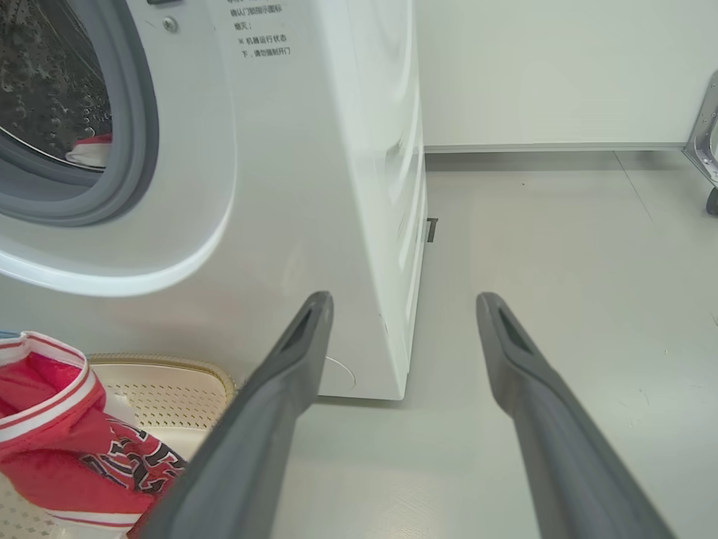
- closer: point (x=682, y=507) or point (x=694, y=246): point (x=682, y=507)
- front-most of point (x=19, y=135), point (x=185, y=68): point (x=185, y=68)
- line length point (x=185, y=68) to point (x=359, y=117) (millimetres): 113
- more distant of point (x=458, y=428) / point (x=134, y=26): point (x=458, y=428)
